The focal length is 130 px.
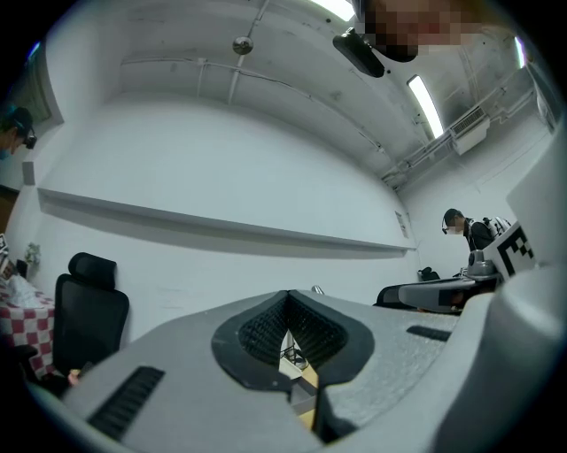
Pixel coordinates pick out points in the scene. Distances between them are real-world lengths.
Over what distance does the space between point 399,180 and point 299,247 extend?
3.62 meters

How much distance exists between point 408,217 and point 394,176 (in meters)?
1.20

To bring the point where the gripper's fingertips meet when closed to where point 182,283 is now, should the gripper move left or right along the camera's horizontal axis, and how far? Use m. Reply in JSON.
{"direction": "left", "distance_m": 0.631}

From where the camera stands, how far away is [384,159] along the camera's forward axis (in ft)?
7.55

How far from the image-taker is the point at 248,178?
3.264 ft

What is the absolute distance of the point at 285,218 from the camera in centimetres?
100.0

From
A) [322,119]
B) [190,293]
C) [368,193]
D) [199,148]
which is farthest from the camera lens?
[368,193]

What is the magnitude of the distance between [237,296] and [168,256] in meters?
0.52

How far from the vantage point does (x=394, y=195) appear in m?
2.96

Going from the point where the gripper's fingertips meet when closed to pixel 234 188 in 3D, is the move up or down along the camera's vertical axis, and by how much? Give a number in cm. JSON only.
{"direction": "up", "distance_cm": 31.3}

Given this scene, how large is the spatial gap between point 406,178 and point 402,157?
680 millimetres

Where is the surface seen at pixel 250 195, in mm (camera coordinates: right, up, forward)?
(-249, 220, 940)

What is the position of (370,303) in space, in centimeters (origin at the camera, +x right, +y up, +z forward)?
(101.4, -91.9, 129.1)

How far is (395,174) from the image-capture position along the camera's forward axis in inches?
103.38

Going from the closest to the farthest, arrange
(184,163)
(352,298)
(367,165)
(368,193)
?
(184,163)
(352,298)
(368,193)
(367,165)

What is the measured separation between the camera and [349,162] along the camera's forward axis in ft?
7.04

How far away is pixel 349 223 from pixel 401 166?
249.9 cm

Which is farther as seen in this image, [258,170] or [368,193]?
[368,193]

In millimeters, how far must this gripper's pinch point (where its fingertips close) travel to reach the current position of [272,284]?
899

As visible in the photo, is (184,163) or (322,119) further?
(322,119)

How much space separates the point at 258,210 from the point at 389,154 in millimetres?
3330

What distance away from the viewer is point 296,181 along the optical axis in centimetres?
123.0

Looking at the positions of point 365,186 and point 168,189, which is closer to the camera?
point 168,189

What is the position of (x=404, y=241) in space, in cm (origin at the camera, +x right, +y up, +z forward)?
(236.1, -31.2, 212.0)

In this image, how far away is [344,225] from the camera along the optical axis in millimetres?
1311

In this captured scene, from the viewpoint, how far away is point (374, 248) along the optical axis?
5.708ft

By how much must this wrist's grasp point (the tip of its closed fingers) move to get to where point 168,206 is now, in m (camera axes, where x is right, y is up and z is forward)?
(-0.698, 0.166, 0.539)
